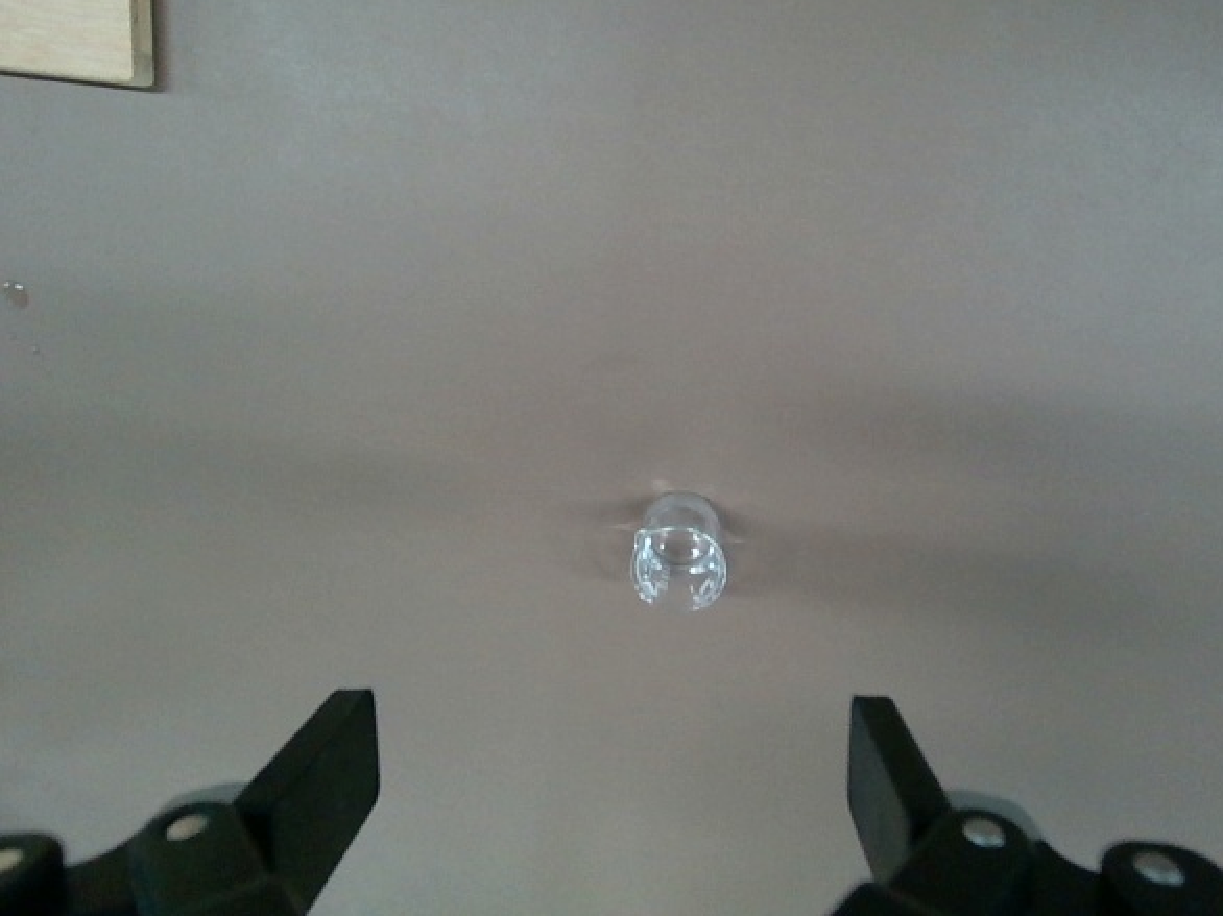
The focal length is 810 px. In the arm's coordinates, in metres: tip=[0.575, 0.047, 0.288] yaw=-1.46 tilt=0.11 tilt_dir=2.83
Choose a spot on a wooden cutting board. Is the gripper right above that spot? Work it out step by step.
Wooden cutting board: at (76, 7)
Where the gripper would land: (670, 416)
Gap right in the image ≈ -0.289 m
Gap up in the image ≈ 0.210 m
Image right, in the arm's axes = (cos(yaw), sin(yaw)) = (cos(-1.46), sin(-1.46)) = (0.111, -0.994)
Image up, in the arm's axes = (-sin(yaw), cos(yaw)) = (0.994, 0.111)
Move = gap right × image right + gap up × image up = -0.289 × (0.111, -0.994) + 0.210 × (0.994, 0.111) = (0.177, 0.311) m
New position = tip + move = (0.575, 0.047) + (0.177, 0.311) = (0.752, 0.358) m
Distance to move = √(0.177² + 0.311²) = 0.358 m
Lined up (within 0.02 m)? 0.358 ≥ 0.02, so no
